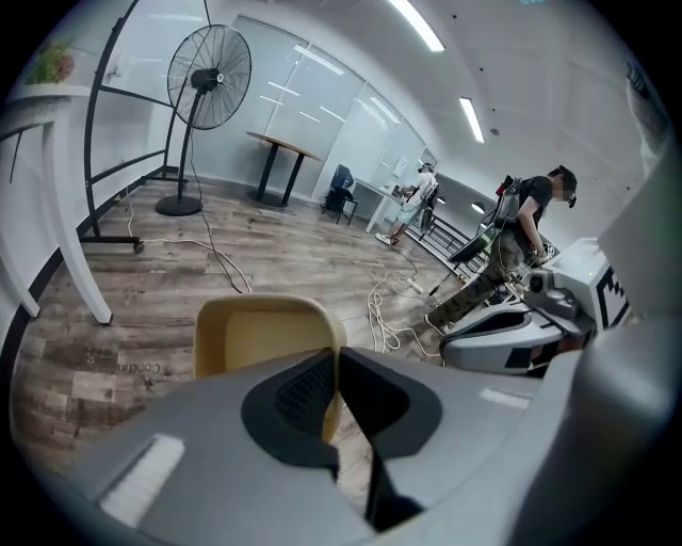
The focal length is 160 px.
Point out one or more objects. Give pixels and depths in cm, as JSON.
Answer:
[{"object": "container", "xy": [261, 336], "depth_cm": 14.7}]

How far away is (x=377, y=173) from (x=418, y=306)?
305.9cm

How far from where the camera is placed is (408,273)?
2126 mm

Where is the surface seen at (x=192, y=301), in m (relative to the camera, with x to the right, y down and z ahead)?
(-0.647, 0.133, 0.576)

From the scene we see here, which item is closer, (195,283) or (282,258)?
(195,283)

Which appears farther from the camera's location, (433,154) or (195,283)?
(433,154)

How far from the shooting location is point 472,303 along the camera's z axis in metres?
1.047

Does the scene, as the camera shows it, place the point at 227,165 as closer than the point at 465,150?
Yes

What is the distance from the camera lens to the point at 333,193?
265.0 cm

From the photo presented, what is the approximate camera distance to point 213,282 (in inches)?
27.88

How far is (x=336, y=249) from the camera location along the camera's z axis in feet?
5.465

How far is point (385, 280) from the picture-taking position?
5.251 feet

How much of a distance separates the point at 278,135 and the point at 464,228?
4.979m

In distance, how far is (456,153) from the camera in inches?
132.64

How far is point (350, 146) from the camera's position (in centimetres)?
253.8

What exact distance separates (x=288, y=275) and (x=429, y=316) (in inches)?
50.01

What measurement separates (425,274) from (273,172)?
302.3cm

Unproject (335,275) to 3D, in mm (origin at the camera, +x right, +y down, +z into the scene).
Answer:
(-9, 31, 1264)
